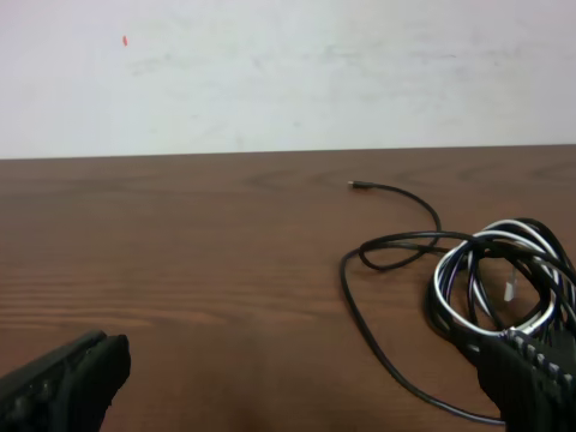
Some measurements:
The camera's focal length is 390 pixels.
In the actual world, pixel x=130, y=198 is how far from pixel x=358, y=31? -> 14.5 inches.
Quick one: pixel x=369, y=198 nearer the lens than pixel x=21, y=341? -> No.
Does pixel x=130, y=198 appear deeper in the image than pixel x=574, y=407? -> Yes.
What's nearer the camera in this picture, pixel x=486, y=333 or pixel x=358, y=31? -> Pixel x=486, y=333.
Estimate depth: pixel x=540, y=169. -> 20.7 inches.
If you stretched a string from pixel x=21, y=341 straight to pixel x=540, y=169, how long would it be? -> 24.6 inches.
